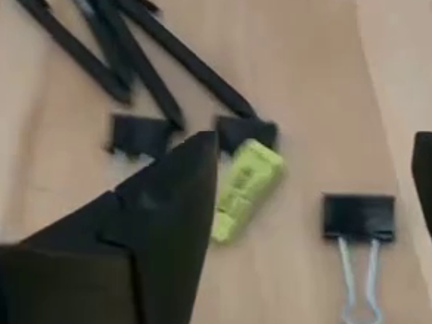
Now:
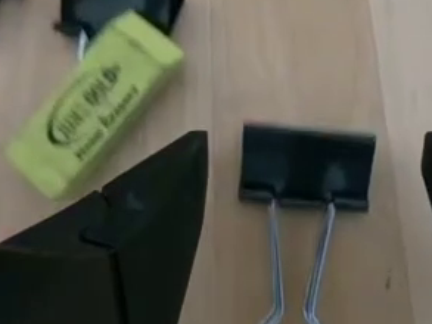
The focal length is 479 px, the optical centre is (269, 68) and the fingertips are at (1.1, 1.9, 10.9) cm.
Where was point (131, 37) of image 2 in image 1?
[256, 151]
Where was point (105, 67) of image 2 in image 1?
[243, 168]
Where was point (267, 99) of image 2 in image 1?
[332, 182]
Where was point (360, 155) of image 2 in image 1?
[386, 206]
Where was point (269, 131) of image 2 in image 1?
[334, 196]
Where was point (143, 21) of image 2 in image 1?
[259, 143]
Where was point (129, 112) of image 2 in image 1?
[257, 191]
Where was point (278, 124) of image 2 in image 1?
[339, 193]
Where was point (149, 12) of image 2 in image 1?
[261, 138]
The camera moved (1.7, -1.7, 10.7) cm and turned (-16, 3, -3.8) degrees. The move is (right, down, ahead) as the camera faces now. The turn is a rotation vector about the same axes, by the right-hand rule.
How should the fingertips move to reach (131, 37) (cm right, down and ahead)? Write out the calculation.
In image 1: (256, 151)
Lens distortion: small
With the camera's turn undone = (256, 151) rotated by (16, -3, 3.8) degrees = (230, 14)
Disparity in x = 230 - 131 = 99 px
Pixels from centre = 230 - 269 = -39 px
Depth = (focal length × move right - pixels from centre × move ahead) / disparity = (479 × 1.7 - (-39) × 10.7) / 99 = (814.3 - (-417.3)) / 99 = 1231.6 / 99 = 12.4 cm
Right of the camera = (x - centre x) × depth / focal length = (131 - 269) × 12.4 / 479 = -3.6 cm
Down from the camera = (y - centre y) × depth / focal length = (37 - 68) × 12.4 / 479 = -0.8 cm
From the fingertips = (right, down, depth) - fingertips = (-3.6, -0.8, 12.4) - (1.1, 1.9, 10.9) = (-4.7, -2.7, 1.5) cm
Between the fingers? no
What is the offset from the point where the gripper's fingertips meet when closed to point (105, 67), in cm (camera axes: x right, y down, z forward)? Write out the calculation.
In image 1: (243, 168)
Lens distortion: small
With the camera's turn undone = (243, 168) rotated by (16, -3, 3.8) degrees = (216, 30)
Disparity in x = 216 - 105 = 111 px
Pixels from centre = 216 - 269 = -53 px
Depth = (focal length × move right - pixels from centre × move ahead) / disparity = (479 × 1.7 - (-53) × 10.7) / 111 = (814.3 - (-567.1)) / 111 = 1381.4 / 111 = 12.4 cm
Right of the camera = (x - centre x) × depth / focal length = (105 - 269) × 12.4 / 479 = -4.2 cm
Down from the camera = (y - centre y) × depth / focal length = (67 - 68) × 12.4 / 479 = 0.0 cm
From the fingertips = (right, down, depth) - fingertips = (-4.2, 0.0, 12.4) - (1.1, 1.9, 10.9) = (-5.3, -1.9, 1.5) cm
Between the fingers? no
